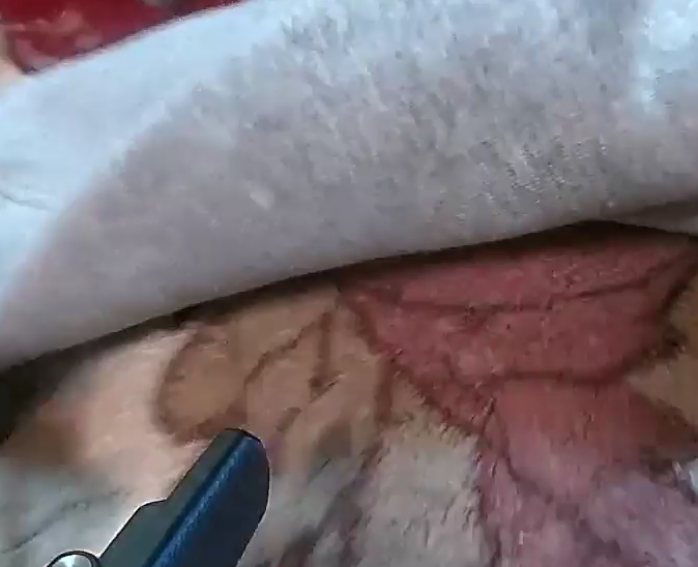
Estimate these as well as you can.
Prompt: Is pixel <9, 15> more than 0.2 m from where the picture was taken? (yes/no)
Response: yes

